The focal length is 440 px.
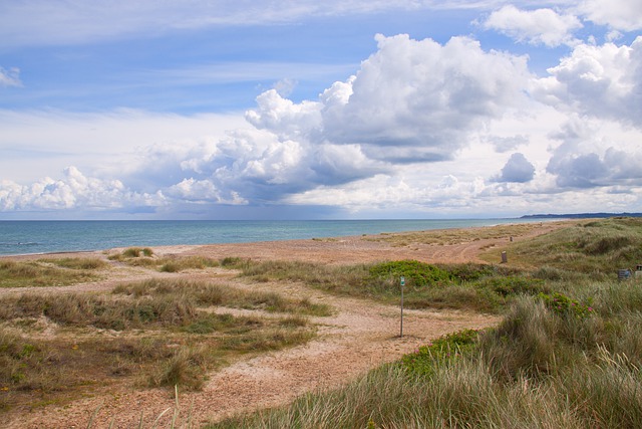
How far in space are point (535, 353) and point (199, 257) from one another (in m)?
28.9

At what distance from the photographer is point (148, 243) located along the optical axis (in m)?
69.3

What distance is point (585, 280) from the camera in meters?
16.4

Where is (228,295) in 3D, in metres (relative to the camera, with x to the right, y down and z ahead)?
(-3.40, 2.98, 15.95)

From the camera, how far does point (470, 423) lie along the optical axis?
12.1 feet

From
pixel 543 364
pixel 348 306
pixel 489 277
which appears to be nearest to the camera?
pixel 543 364

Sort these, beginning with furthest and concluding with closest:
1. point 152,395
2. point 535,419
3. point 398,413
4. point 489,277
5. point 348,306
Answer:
point 489,277
point 348,306
point 152,395
point 398,413
point 535,419

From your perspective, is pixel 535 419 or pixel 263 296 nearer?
pixel 535 419

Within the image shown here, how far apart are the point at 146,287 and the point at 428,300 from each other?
35.1 feet

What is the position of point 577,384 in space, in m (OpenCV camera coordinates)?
(2.44, 1.61, 4.14)

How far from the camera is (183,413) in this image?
645 cm

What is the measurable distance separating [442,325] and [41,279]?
726 inches

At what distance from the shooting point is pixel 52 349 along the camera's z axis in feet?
29.7

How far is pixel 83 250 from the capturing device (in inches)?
1978

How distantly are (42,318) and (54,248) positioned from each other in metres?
52.9

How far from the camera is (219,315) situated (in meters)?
13.2

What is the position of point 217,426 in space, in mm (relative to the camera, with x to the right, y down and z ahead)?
(-1295, 2640, 5430)

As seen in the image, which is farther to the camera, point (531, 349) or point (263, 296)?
point (263, 296)

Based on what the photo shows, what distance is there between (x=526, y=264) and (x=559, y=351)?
24626 millimetres

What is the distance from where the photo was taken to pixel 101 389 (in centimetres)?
745

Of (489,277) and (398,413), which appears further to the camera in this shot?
(489,277)

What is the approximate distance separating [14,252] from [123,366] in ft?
173

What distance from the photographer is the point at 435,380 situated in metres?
4.53
